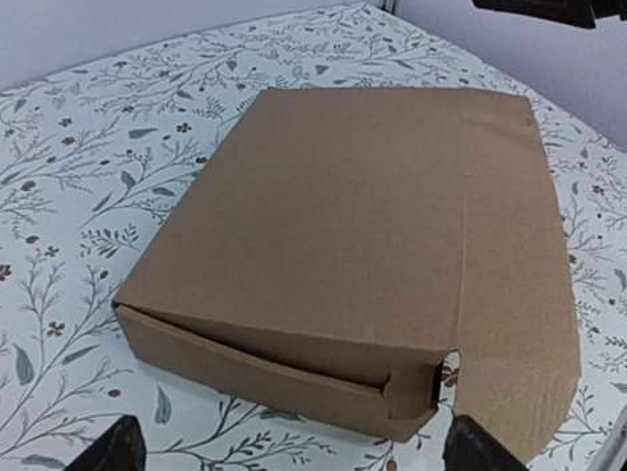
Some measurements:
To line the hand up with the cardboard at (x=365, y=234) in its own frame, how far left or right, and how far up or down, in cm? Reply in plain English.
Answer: The alignment correction needed for the cardboard at (x=365, y=234) in the gripper frame is 3.8 cm right and 2.7 cm down.
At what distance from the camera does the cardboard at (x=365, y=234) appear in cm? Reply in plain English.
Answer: The z-distance from the camera to the cardboard at (x=365, y=234) is 24.4 cm.
